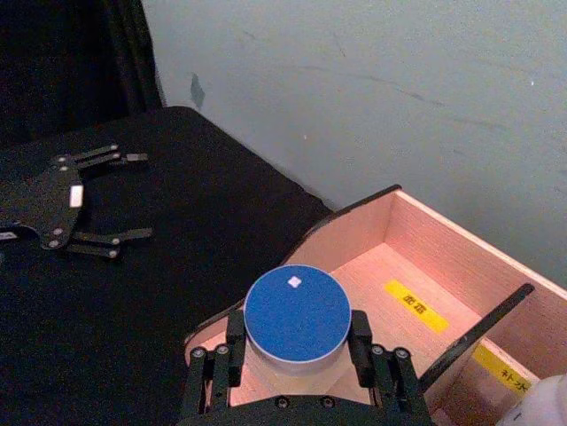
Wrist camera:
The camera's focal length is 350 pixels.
From the look of it, the jar at pixel (297, 322) is 14.8 cm from the camera.
Straight-line distance, the point at (26, 339) to the jar at pixel (297, 322): 31.4 cm.
The point at (186, 116) has a depth from the camera of 71.9 cm.
Between the point at (72, 138) and the point at (26, 339), the one that comes first in depth is the point at (26, 339).
In camera coordinates, the point at (446, 114) has a depth of 29.2 cm.
The camera sees the point at (44, 332) at a depth of 33.2 cm.
From the look of it, the point at (221, 98) is 62.8 cm from the camera.
